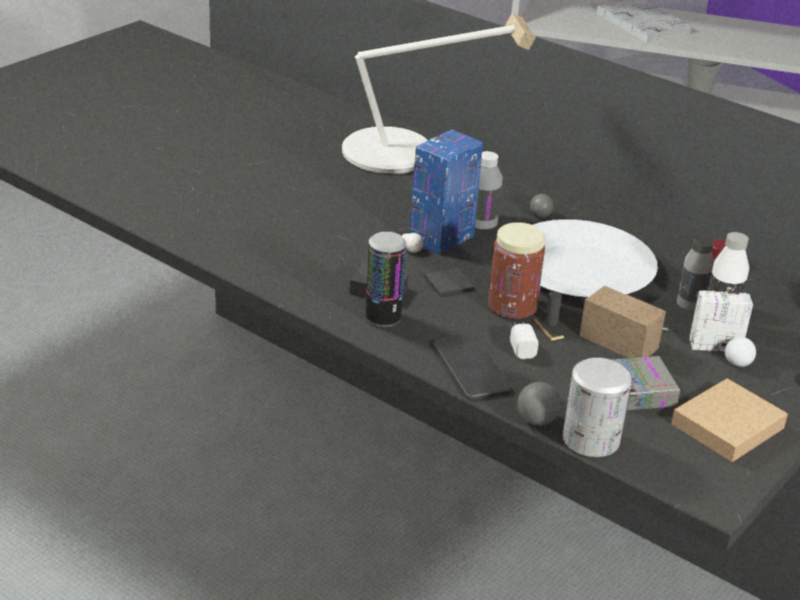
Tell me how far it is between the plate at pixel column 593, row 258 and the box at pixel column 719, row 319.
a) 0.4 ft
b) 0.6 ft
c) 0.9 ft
c) 0.9 ft

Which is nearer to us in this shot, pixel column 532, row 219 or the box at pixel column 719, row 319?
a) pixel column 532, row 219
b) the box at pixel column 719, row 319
b) the box at pixel column 719, row 319

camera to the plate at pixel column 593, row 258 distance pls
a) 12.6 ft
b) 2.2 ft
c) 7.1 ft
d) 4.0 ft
c) 7.1 ft

